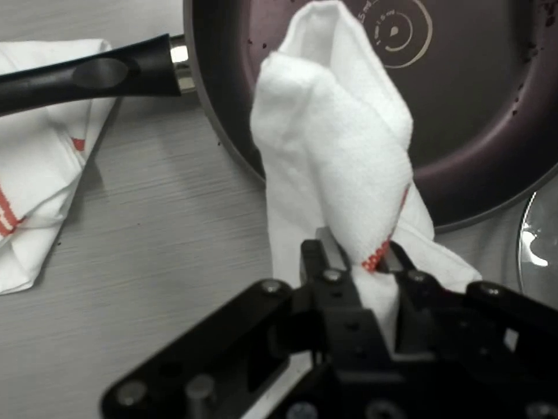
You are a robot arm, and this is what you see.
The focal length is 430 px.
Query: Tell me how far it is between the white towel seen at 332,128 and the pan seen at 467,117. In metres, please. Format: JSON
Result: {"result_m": 0.255}
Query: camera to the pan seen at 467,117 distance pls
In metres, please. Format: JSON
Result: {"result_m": 0.353}
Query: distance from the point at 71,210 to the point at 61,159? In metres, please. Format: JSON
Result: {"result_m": 0.059}
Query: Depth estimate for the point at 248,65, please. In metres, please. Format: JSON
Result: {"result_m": 0.348}
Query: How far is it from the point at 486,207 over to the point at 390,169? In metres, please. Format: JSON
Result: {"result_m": 0.215}
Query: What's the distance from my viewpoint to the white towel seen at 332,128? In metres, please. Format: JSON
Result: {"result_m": 0.143}
